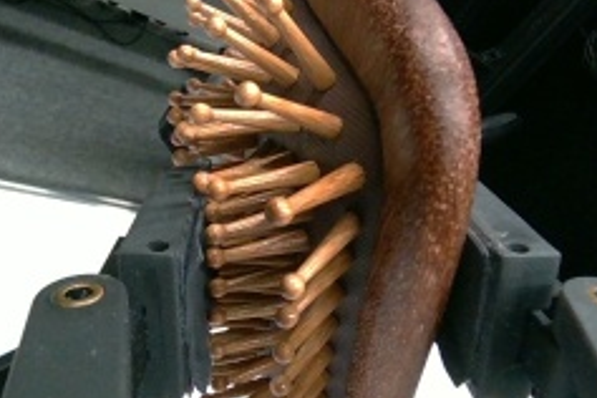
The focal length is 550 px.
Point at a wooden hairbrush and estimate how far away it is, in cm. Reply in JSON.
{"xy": [326, 127], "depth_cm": 8.6}
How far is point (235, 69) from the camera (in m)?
0.094
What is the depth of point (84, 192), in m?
1.352
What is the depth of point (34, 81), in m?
1.520
